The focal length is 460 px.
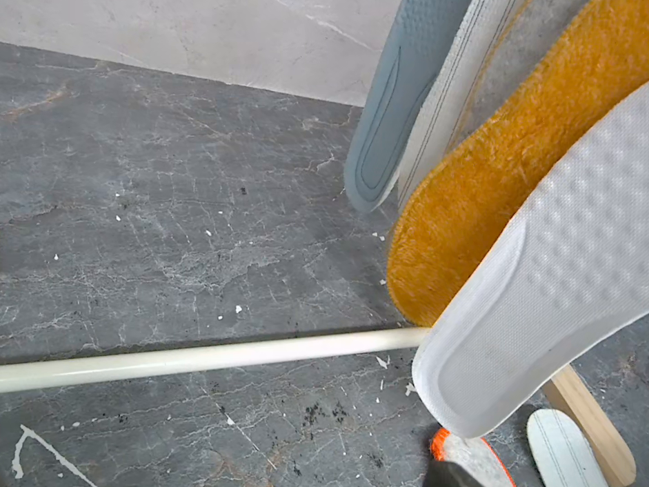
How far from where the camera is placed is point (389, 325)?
386 mm

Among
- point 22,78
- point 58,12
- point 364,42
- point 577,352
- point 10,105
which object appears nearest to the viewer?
point 577,352

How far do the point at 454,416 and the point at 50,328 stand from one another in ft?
0.83

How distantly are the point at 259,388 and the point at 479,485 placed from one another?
22.6cm

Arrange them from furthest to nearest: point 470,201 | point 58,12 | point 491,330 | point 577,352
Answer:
point 58,12
point 470,201
point 491,330
point 577,352

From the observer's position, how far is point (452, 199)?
12.52 inches

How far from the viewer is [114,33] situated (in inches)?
18.13

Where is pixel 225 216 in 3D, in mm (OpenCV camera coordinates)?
(-86, -22, 386)

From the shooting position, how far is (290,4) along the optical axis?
51.2 centimetres

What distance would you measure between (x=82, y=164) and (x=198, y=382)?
0.20 m

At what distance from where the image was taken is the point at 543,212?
0.27 metres

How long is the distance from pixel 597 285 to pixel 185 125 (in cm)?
34.7

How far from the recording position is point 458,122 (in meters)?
0.33

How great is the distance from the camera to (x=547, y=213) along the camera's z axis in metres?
0.27

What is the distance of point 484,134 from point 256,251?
6.98 inches

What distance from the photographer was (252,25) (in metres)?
0.51

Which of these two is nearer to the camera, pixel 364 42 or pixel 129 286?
pixel 129 286

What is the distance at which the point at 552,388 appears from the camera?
1.334 ft

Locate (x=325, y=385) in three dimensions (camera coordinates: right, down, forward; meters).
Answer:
(-0.003, 0.090, 0.323)

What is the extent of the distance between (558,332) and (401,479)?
123 mm

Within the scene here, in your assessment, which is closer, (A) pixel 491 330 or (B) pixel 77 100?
(A) pixel 491 330

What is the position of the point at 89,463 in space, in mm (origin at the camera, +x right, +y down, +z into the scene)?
(-124, 110, 225)

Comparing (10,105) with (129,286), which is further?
(10,105)
